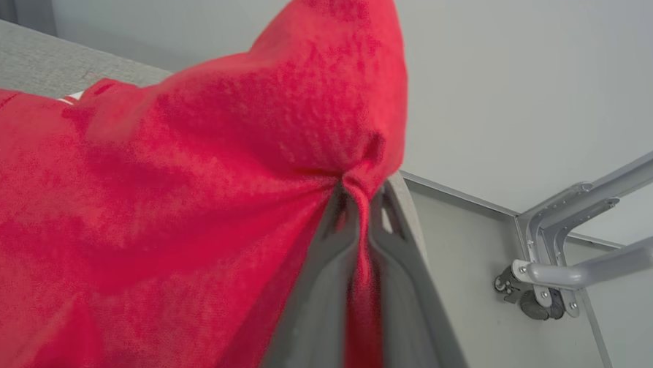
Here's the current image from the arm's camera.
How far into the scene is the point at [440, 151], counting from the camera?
64.7 cm.
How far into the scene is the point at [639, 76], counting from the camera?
45.0 cm.
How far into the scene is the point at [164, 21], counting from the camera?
47.8 cm.
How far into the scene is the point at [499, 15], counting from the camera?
42.1 cm.
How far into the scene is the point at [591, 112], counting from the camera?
51.9 cm.
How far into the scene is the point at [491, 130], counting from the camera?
58.4 cm.
